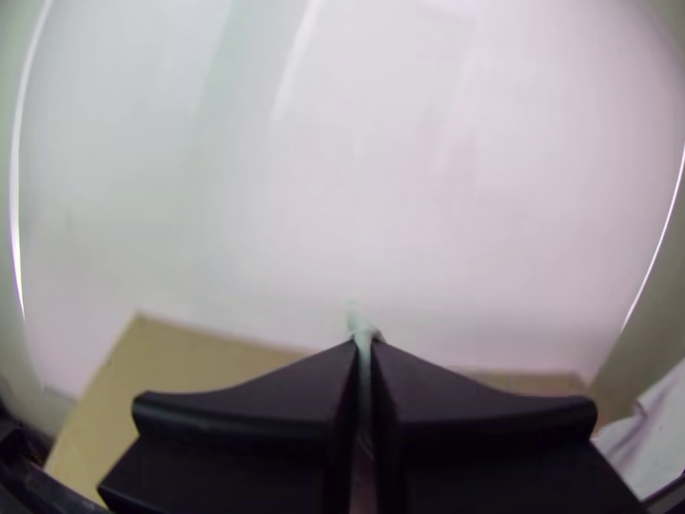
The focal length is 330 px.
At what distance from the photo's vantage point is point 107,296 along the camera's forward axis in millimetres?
571

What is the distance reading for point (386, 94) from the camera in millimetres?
518

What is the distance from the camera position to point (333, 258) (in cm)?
61.2

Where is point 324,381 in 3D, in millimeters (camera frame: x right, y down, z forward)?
(-4, 25, 63)

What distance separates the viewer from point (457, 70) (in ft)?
1.675

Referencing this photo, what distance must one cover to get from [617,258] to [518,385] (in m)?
0.495

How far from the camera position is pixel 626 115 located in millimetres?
568

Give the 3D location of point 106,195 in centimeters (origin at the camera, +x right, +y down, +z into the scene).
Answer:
(-46.0, -11.9, 50.8)

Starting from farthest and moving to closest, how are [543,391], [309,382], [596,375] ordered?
1. [596,375]
2. [543,391]
3. [309,382]

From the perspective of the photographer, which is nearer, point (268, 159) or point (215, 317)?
point (268, 159)

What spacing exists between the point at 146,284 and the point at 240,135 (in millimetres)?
345

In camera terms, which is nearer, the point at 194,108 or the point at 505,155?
the point at 194,108

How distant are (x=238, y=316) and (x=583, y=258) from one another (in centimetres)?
85.2

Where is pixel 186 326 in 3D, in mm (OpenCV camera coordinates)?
(-313, 136, 597)

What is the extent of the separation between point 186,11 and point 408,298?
2.337ft

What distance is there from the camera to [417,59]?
497mm

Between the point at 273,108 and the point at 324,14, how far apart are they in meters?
0.194

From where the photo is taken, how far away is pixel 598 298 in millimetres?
763

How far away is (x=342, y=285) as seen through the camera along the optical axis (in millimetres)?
632

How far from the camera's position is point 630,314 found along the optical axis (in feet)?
2.727

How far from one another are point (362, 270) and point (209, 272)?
29.1cm

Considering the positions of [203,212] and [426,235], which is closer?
[203,212]

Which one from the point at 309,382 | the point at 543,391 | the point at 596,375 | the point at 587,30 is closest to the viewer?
the point at 309,382
